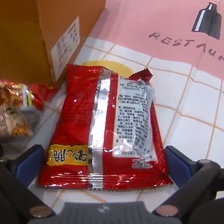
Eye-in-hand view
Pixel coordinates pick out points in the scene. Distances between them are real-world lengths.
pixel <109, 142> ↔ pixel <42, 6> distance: 4.0 inches
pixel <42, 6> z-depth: 5.1 inches
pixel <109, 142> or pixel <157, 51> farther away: pixel <157, 51>
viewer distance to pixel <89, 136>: 4.9 inches
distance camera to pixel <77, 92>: 5.8 inches
